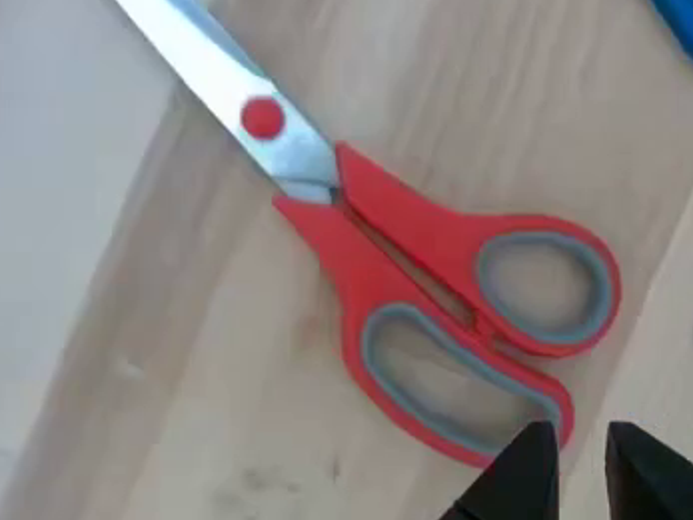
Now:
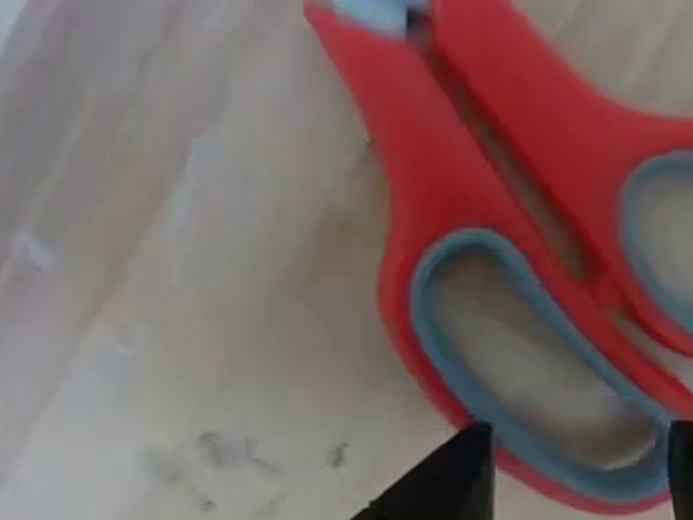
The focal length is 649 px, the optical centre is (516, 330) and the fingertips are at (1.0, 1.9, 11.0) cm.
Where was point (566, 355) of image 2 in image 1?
[471, 374]
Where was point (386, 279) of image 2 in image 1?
[345, 345]
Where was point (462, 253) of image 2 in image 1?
[388, 321]
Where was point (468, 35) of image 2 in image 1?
[366, 198]
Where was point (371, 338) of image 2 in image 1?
[341, 387]
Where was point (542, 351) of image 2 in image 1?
[456, 374]
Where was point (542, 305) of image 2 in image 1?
[448, 344]
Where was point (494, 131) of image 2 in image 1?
[394, 246]
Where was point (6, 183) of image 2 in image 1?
[109, 331]
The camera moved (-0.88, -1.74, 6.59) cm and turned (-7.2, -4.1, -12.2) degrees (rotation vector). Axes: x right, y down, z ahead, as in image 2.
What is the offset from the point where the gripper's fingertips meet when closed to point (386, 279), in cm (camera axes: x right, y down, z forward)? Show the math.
In image 1: (345, 345)
Lens distortion: small
With the camera's turn undone = (345, 345) rotated by (7.2, 4.1, 12.2) degrees = (402, 233)
Parallax in y = 233 - 279 = -46 px
Pixels from centre = 233 - 330 = -97 px
Depth = (focal length * move down - pixels from centre * move ahead) / parallax = (649 * (-1.74) - (-97) * 6.59) / (-46) = (-1129.26 - (-639.23)) / (-46) = -490.03 / (-46) = 10.7 cm
Right of the camera = (x - centre x) * depth / focal length = (386 - 516) * 10.7 / 649 = -2.1 cm
Down from the camera = (y - centre y) * depth / focal length = (279 - 330) * 10.7 / 649 = -0.8 cm
Offset = (right, down, depth) - fingertips = (-2.1, -0.8, 10.7) - (1.0, 1.9, 11.0) = (-3.1, -2.7, -0.3) cm
Between the fingers? no
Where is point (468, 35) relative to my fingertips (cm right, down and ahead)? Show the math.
In image 1: (366, 198)
Lens distortion: small
With the camera's turn undone = (366, 198) rotated by (7.2, 4.1, 12.2) degrees = (450, 88)
Parallax in y = 88 - 35 = 53 px
Pixels from centre = 88 - 330 = -242 px
Depth = (focal length * move down - pixels from centre * move ahead) / parallax = (649 * (-1.74) - (-242) * 6.59) / 53 = (-1129.26 - (-1594.78)) / 53 = 465.52 / 53 = 8.8 cm
Right of the camera = (x - centre x) * depth / focal length = (468 - 516) * 8.8 / 649 = -0.7 cm
Down from the camera = (y - centre y) * depth / focal length = (35 - 330) * 8.8 / 649 = -4.0 cm
Offset = (right, down, depth) - fingertips = (-0.7, -4.0, 8.8) - (1.0, 1.9, 11.0) = (-1.7, -5.9, -2.2) cm
Between the fingers? no
